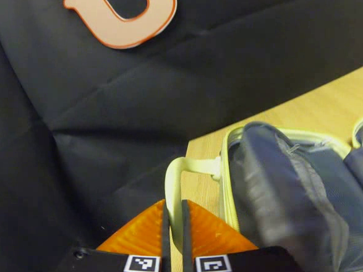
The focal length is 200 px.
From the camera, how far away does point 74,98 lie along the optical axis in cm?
55.4

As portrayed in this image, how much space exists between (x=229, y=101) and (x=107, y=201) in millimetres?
566

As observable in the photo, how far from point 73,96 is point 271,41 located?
622 millimetres

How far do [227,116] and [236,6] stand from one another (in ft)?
1.230

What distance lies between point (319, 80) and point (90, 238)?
0.905 meters

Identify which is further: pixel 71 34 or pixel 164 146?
pixel 164 146

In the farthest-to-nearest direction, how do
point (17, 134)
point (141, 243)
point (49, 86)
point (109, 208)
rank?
point (109, 208), point (49, 86), point (17, 134), point (141, 243)

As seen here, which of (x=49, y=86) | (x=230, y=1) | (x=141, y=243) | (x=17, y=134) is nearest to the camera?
(x=141, y=243)

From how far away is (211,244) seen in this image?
8.6cm

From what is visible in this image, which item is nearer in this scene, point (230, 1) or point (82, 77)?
point (230, 1)

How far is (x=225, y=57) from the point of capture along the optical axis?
1.575 ft

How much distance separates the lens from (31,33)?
0.431 meters

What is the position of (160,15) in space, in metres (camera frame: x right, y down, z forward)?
(-0.050, -0.339, 0.403)

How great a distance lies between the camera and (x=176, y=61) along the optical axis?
0.500 m

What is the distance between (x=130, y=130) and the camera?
24.86 inches

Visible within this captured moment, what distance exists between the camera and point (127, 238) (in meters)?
0.087

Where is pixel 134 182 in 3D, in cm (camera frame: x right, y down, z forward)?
(-16.9, 19.4, 67.5)

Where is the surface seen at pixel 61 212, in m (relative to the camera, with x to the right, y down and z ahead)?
(-0.343, 0.267, 0.459)

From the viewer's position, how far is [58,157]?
1.814ft

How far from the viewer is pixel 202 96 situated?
1.863 feet

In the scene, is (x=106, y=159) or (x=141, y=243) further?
(x=106, y=159)

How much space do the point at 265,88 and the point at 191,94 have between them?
225mm

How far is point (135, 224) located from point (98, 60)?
54.9cm
